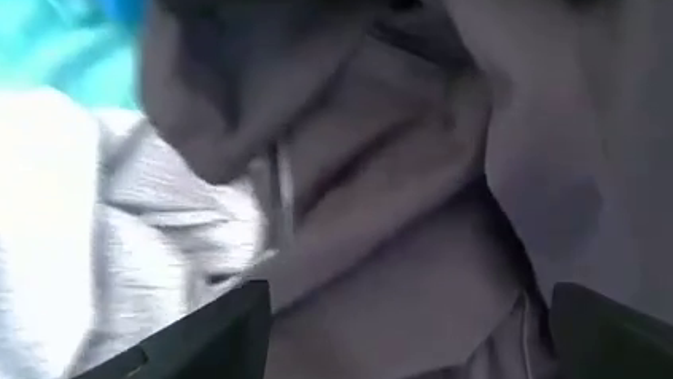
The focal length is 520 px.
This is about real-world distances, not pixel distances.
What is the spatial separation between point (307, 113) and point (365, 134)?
2.9 cm

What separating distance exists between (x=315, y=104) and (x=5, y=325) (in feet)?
0.478

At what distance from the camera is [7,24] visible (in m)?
0.328

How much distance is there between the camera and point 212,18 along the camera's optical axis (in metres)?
0.189

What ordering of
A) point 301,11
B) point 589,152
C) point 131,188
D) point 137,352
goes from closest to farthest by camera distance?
point 137,352 < point 589,152 < point 301,11 < point 131,188

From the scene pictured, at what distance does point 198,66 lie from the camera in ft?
0.659

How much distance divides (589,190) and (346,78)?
0.319 feet

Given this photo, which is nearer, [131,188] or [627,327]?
[627,327]

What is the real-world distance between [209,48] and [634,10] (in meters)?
0.144

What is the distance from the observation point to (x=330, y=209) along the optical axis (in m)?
0.192

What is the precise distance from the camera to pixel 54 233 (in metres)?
0.220

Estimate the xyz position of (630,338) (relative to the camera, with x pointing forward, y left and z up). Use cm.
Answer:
(7.6, -4.6, -2.3)

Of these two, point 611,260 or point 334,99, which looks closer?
point 611,260

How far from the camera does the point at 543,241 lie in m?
0.139

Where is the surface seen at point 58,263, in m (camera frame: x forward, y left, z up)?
(0.215, 0.113, -0.030)

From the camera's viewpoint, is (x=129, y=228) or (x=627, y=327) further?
(x=129, y=228)

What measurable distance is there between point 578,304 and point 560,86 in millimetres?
54

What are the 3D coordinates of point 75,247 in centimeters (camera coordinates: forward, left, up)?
(21.8, 10.7, -2.4)

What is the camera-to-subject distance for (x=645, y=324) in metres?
0.077

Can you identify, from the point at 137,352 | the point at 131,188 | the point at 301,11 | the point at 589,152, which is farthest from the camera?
the point at 131,188

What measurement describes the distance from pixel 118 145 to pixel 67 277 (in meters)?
0.073

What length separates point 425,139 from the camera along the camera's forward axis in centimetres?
17.5

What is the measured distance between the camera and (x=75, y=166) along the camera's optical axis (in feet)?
0.780
